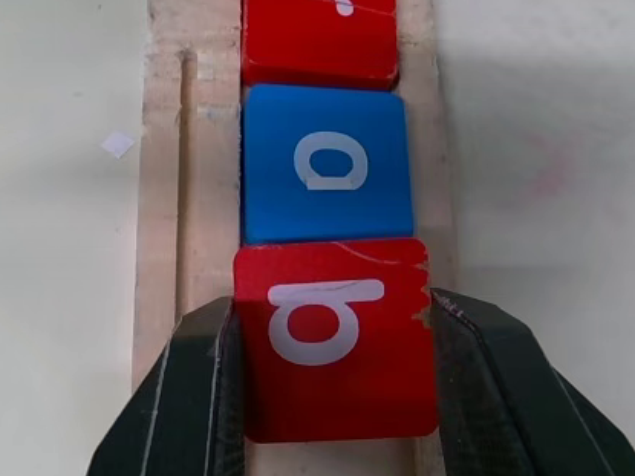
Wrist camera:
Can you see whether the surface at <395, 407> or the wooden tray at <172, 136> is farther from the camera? wooden tray at <172, 136>
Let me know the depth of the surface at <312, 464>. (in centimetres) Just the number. 11.2
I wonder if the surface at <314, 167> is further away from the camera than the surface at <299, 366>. Yes.
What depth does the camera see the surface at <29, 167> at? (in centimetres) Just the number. 13.6
